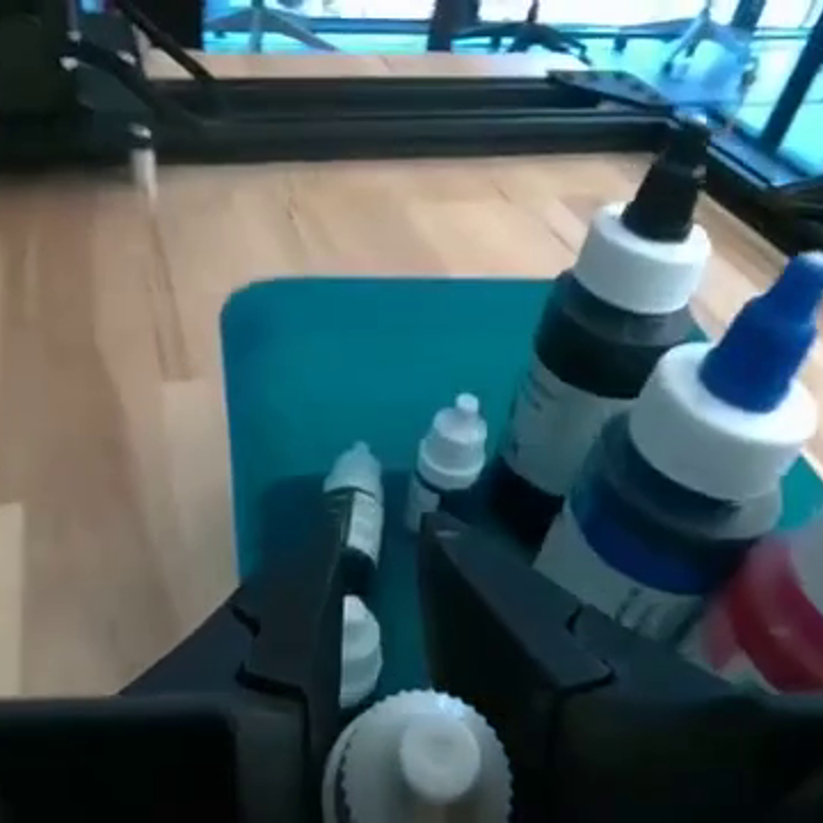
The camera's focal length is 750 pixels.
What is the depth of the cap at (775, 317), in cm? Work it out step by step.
True span ≈ 2.6 cm
Edge pixels: (732, 405), (807, 254)
Apparent span = √((807 - 732)² + (405 - 254)²) = 169 px
Distance = focal length × true span / apparent span = 750 × 2.6 / 169 = 11.5 cm
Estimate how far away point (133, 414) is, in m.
0.248
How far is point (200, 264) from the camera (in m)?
0.319
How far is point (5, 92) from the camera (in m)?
0.348
